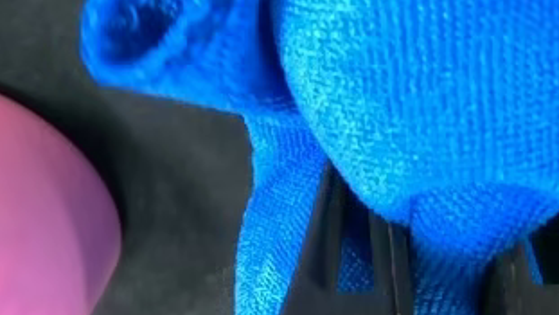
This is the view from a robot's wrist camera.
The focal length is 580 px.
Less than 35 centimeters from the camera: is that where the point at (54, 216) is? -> Yep
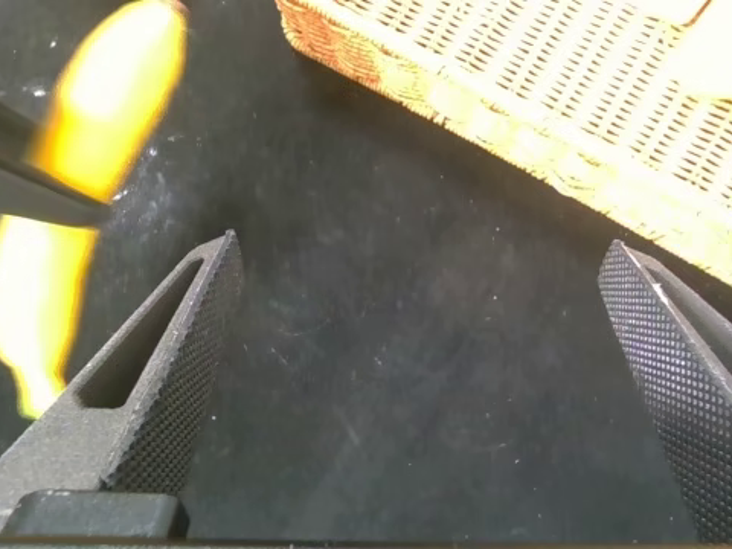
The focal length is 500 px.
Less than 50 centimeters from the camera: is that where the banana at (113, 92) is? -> Yep
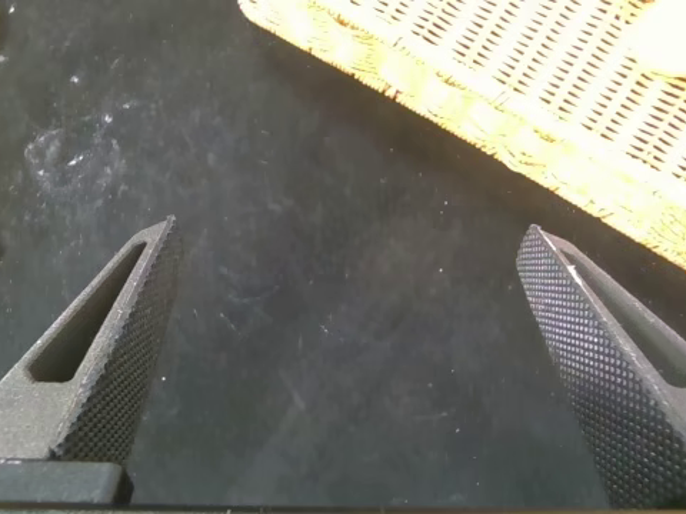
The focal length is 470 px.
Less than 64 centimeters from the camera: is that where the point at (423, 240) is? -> Yep
